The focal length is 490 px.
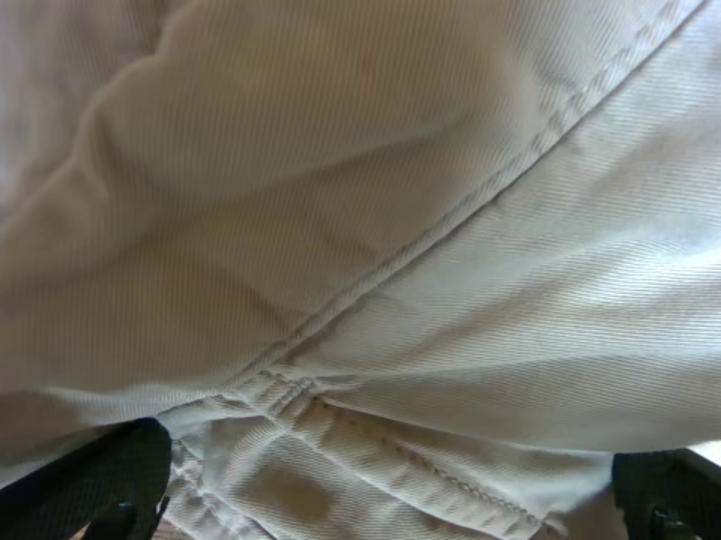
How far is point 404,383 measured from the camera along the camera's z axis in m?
0.084

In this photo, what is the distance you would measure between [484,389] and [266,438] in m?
0.041

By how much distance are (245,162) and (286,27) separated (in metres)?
0.019

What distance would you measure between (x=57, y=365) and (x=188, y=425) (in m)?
0.024

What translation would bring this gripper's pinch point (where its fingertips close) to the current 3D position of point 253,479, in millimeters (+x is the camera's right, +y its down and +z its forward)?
(-27, 6, 1)

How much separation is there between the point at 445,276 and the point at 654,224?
0.032m

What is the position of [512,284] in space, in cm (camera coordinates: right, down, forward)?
(2.4, 0.2, 7.5)

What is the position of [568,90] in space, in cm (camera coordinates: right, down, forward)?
(2.8, -2.4, 6.4)

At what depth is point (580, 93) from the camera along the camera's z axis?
64mm

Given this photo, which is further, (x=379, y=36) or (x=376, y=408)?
(x=376, y=408)

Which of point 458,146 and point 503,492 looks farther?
point 503,492

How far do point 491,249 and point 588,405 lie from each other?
34 mm

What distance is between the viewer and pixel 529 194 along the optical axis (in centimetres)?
6.9

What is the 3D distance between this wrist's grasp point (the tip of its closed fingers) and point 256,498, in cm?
2.9

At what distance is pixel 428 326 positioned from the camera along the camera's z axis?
0.079 m

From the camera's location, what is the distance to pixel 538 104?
66 millimetres

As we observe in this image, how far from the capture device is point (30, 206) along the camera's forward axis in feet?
0.258

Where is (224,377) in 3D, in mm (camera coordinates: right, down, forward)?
(-22, 18, 83)

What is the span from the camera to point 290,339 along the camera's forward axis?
0.270ft

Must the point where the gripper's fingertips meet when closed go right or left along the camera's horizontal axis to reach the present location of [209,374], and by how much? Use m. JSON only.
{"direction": "left", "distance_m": 0.031}

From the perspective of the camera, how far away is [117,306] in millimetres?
82

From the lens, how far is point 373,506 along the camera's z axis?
96mm

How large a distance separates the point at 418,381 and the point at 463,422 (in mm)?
12

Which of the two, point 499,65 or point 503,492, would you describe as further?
point 503,492
